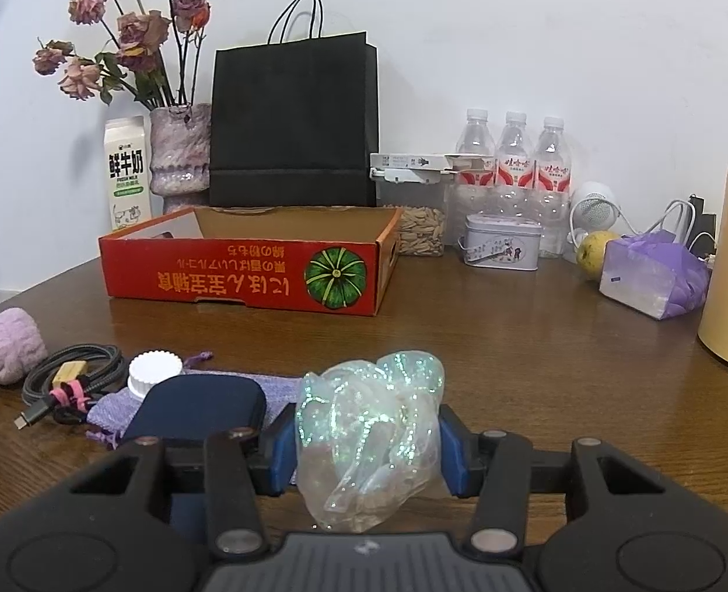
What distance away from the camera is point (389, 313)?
1.347 ft

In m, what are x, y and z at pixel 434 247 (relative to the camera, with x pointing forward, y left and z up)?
(0.611, -0.100, 0.070)

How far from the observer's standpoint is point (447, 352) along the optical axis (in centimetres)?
33.8

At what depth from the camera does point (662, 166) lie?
0.587m

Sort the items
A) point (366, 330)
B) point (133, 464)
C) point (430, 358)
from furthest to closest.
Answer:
point (366, 330) > point (430, 358) > point (133, 464)

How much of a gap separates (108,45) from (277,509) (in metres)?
0.948

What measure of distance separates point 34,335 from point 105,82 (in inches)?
19.41

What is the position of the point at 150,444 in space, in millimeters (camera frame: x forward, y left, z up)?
(84, 48, -32)

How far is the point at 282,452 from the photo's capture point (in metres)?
0.100

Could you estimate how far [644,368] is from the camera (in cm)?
30.3

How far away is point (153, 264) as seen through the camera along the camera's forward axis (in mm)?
420

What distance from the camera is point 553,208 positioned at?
0.608 metres

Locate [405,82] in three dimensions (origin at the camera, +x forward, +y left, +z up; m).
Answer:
(0.635, -0.066, 0.343)

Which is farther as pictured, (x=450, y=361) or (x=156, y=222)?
(x=156, y=222)

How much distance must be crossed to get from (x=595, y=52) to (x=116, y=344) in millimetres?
770

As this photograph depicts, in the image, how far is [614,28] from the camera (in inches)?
20.79

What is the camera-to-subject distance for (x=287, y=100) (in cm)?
57.2

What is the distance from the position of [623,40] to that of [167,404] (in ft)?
2.591

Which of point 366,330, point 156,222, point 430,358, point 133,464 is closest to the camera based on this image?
point 133,464

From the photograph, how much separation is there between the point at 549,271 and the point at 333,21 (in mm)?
526

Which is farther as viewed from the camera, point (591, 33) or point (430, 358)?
point (591, 33)

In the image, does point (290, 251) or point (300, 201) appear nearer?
point (290, 251)
